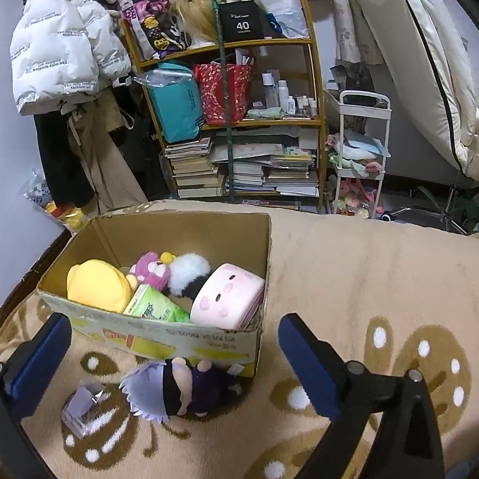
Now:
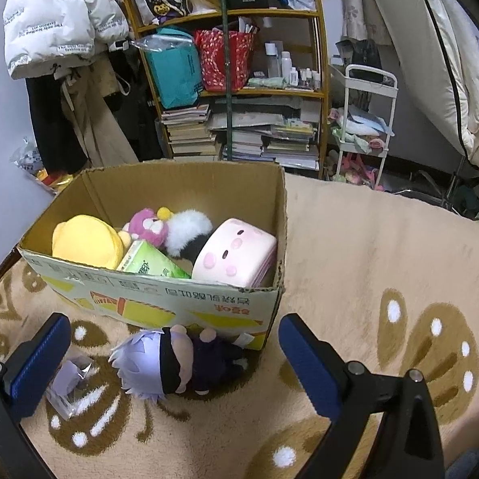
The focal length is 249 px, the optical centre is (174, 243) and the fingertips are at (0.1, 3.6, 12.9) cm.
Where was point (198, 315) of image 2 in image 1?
[195, 349]
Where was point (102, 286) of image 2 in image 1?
[113, 325]
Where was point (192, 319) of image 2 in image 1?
[191, 353]
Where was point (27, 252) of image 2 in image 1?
[45, 293]
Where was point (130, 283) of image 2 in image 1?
[137, 324]
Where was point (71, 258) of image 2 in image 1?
[85, 301]
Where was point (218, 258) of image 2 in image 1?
[212, 301]
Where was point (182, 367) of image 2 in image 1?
[183, 393]
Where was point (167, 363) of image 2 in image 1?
[169, 390]
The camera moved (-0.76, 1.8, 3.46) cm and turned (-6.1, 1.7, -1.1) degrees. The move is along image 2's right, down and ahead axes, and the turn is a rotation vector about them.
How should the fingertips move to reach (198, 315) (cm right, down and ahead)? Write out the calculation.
Match in image 1: (195, 349)
Lens distortion: small
Without the rotation = (195, 349) rotated by (6.1, -1.7, 1.1) degrees = (185, 319)
Parallax in x = 185 − 198 = -13 px
Pixels from centre = 185 − 174 = 11 px
Depth = (focal length × move right − pixels from centre × move ahead) / parallax = (249 × (-0.76) − 11 × 3.46) / (-13) = (-189.24 − 38.06) / (-13) = -227.3 / (-13) = 17.5 cm
Right of the camera ≈ 1.8 cm
Down from the camera ≈ 5.2 cm
Offset = (right, down, depth) − fingertips = (1.8, 5.2, 17.5) − (0.1, 3.6, 12.9) = (1.7, 1.6, 4.6) cm
If I closed now, would that point be between the fingertips? no
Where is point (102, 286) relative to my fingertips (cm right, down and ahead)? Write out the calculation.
Match in image 1: (113, 325)
Lens distortion: too large to triangulate
Depth by eye ≈ 19.7 cm
Right of the camera ≈ -5.9 cm
Down from the camera ≈ 3.5 cm
Offset = (right, down, depth) − fingertips = (-5.9, 3.5, 19.7) − (0.1, 3.6, 12.9) = (-6.0, -0.1, 6.8) cm
If I closed now, would that point be between the fingertips? no
